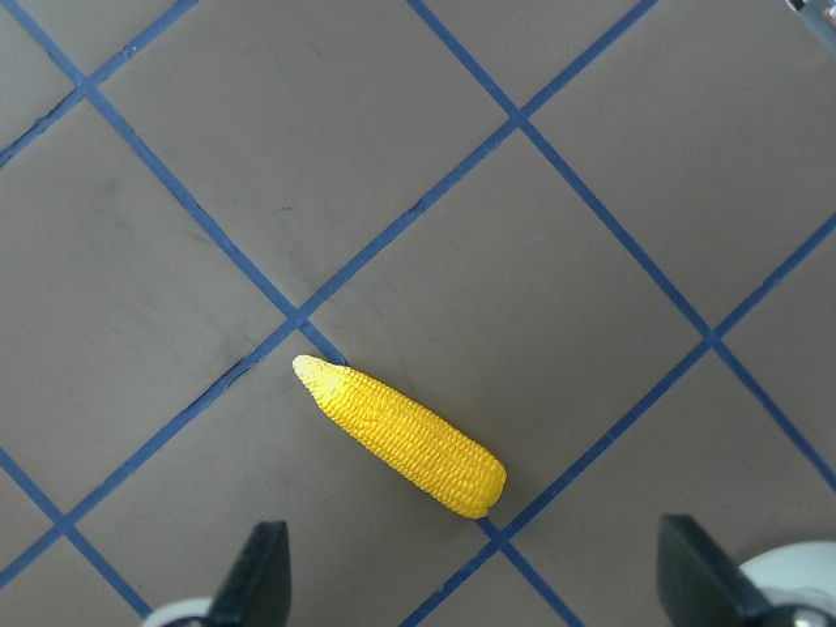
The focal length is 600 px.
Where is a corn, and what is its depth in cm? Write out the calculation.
Location: (399, 430)
Edges: (295, 358), (496, 499)
Apparent span = √((496 - 295)² + (499 - 358)²) = 246 px
True span ≈ 18.2 cm
Depth = focal length × true span / apparent span = 600 × 18.2 / 246 = 44.4 cm
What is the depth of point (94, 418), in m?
0.466
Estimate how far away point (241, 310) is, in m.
0.474
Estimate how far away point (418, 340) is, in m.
0.484
